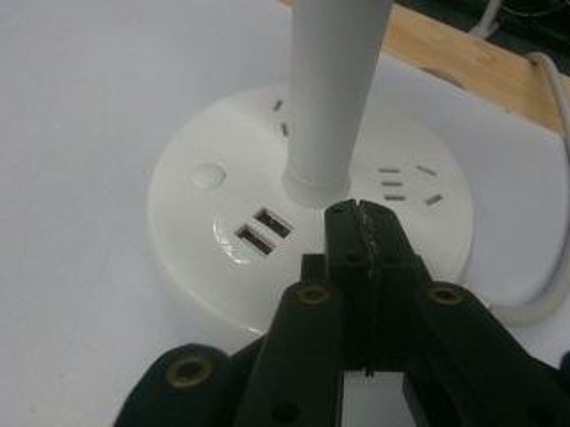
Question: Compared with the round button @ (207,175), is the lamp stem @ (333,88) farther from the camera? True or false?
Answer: False

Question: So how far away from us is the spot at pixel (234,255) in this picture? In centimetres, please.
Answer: About 12.1 cm

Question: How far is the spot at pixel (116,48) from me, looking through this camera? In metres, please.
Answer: About 0.225 m

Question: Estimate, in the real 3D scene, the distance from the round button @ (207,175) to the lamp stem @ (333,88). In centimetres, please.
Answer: About 6.1 cm

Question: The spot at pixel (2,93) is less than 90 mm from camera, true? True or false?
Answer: False

